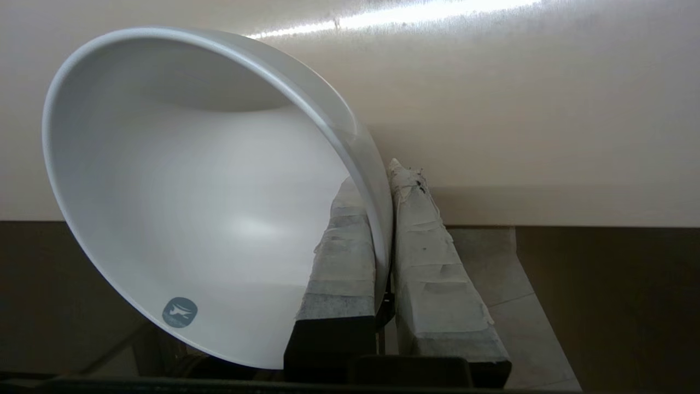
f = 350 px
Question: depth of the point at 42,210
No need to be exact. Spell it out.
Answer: Twelve inches

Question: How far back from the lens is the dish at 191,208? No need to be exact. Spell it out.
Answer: Seven inches

